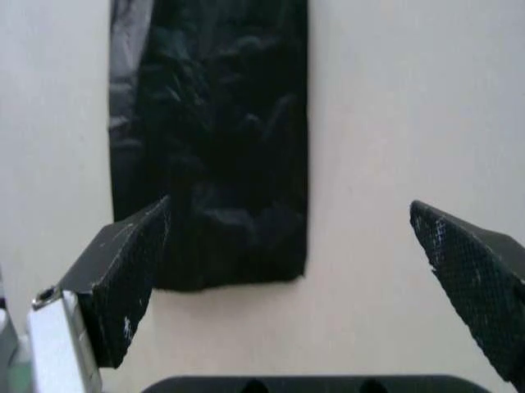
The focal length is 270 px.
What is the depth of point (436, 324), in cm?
41.0
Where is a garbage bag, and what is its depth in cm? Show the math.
Location: (208, 124)
Opposite edges: (111, 145), (307, 145)
Apparent size = 307 - 111 = 196 px
True size ~ 31.2 cm
Distance from the camera = focal length * true size / apparent size = 270 * 31.2 / 196 = 43.0 cm
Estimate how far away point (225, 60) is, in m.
0.390
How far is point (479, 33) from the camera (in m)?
0.341
